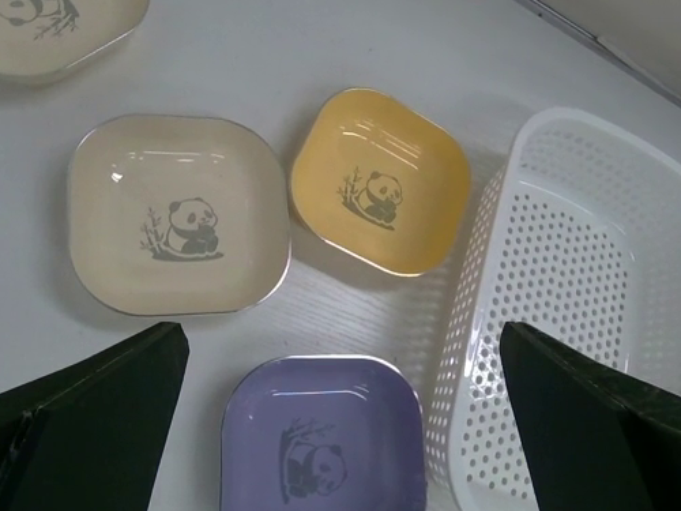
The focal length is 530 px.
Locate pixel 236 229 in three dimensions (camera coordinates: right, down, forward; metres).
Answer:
(-0.079, -0.019, 0.410)

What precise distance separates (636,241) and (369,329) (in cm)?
30.6

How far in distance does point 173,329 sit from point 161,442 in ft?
0.096

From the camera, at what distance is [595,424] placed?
3.53 inches

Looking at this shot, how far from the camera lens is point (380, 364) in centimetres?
38.1

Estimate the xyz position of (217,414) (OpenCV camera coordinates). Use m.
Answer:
(-0.085, 0.111, 0.369)

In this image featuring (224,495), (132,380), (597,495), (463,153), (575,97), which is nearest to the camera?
(597,495)

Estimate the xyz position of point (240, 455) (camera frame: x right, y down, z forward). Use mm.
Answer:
(-69, 138, 363)

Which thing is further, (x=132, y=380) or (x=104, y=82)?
(x=104, y=82)

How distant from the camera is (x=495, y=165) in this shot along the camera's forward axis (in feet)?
1.660

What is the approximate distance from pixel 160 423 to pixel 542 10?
618mm

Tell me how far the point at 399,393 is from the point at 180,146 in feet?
0.814

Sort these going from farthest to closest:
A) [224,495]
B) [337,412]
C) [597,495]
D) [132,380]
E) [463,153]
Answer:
1. [463,153]
2. [337,412]
3. [224,495]
4. [132,380]
5. [597,495]

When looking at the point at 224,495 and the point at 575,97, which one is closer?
the point at 224,495

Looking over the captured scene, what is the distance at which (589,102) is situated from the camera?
574 millimetres

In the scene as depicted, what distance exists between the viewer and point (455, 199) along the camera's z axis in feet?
1.476

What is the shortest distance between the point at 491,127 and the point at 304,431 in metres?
0.335

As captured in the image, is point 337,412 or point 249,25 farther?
point 249,25

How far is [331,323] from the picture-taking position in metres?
0.413

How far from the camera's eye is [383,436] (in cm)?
39.1

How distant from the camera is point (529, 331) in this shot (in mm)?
130

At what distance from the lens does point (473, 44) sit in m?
0.541
